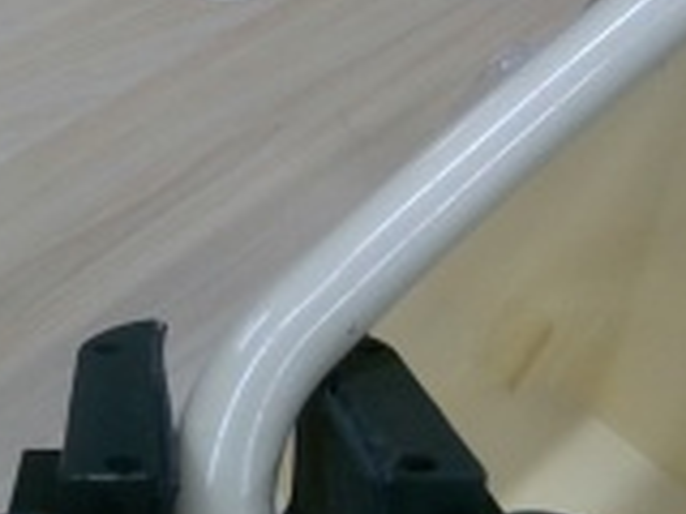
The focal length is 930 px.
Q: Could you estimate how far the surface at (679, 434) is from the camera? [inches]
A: 11.7 in.
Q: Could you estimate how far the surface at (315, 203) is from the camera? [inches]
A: 13.7 in.
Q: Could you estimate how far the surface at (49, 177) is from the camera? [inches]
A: 13.2 in.
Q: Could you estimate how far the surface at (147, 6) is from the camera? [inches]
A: 15.6 in.
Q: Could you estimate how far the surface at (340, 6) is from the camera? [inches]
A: 16.3 in.
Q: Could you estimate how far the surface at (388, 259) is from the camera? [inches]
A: 3.8 in.
